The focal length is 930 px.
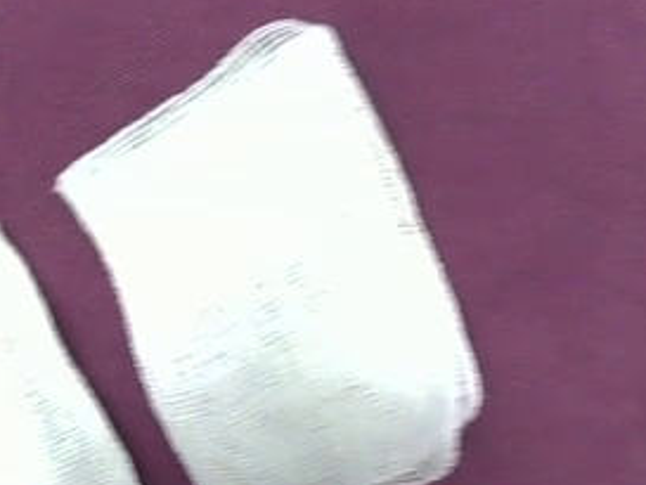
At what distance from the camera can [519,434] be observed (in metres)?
0.140

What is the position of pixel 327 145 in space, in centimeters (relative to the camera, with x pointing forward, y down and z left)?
(14.1, -1.4, 0.0)

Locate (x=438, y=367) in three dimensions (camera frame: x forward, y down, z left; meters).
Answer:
(0.136, 0.018, -0.016)

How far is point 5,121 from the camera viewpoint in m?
0.152

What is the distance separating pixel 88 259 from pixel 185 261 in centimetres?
1.8

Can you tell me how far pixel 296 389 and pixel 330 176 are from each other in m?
0.032

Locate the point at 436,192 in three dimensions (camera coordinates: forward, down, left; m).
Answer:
(0.141, -0.007, -0.016)

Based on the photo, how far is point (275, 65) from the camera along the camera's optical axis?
142 millimetres

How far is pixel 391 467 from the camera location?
13.7 cm

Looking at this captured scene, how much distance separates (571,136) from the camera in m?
0.139

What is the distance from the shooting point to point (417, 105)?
142 mm

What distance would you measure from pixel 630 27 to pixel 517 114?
0.059 ft

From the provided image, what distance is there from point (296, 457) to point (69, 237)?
0.170 feet

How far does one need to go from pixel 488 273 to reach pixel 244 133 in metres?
0.042

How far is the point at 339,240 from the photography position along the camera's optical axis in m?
0.140

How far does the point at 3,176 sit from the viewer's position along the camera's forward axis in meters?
0.152

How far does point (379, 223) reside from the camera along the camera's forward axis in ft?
0.457

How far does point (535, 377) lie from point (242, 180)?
0.052 m
